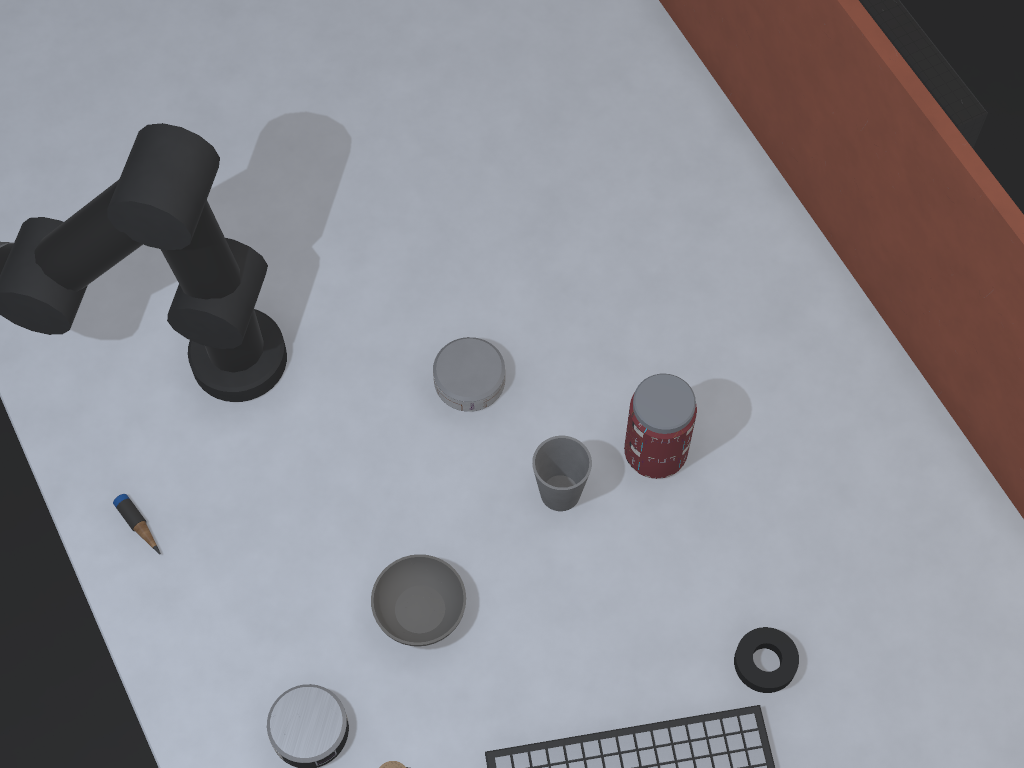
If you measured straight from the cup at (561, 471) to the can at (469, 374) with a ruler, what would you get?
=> 0.16 meters
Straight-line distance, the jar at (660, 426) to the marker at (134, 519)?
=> 0.60 meters
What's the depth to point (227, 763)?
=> 1.81 meters
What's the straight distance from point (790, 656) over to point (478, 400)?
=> 0.46 meters
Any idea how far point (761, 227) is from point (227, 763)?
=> 0.91 meters
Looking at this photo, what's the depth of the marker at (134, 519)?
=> 1.92 meters
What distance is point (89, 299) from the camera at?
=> 2.07 meters
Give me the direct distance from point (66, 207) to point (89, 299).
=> 0.14 meters
